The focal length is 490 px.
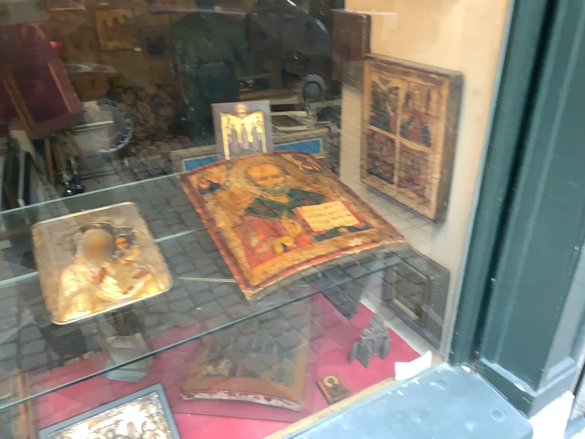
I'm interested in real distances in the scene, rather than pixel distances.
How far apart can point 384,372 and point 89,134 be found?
96 cm

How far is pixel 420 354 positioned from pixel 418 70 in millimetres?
804

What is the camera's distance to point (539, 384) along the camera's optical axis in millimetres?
1152

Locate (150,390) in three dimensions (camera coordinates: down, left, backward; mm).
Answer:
(391, 312, -1114)

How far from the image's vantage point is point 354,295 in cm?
100

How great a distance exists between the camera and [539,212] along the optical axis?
994mm

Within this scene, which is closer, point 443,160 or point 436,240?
point 443,160

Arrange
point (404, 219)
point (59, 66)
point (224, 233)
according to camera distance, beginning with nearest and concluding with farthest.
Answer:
point (59, 66), point (224, 233), point (404, 219)

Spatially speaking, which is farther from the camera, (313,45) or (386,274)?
(386,274)

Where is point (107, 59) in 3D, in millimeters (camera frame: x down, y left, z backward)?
(-193, 217, -589)

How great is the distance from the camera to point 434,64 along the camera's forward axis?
1053mm

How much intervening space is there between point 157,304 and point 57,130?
434 millimetres

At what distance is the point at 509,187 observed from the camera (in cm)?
101

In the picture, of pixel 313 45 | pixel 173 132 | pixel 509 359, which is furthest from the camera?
pixel 509 359

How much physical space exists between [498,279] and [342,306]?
1.26 ft

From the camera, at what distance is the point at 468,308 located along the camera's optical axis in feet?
3.84

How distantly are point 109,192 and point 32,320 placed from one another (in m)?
0.22

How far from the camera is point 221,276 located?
852mm

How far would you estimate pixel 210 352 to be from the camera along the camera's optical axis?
936mm

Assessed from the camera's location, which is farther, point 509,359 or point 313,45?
point 509,359

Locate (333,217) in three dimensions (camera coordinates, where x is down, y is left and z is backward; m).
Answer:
(-0.01, -0.10, -1.05)

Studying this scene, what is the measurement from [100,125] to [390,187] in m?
0.55

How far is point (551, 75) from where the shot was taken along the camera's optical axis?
0.88m
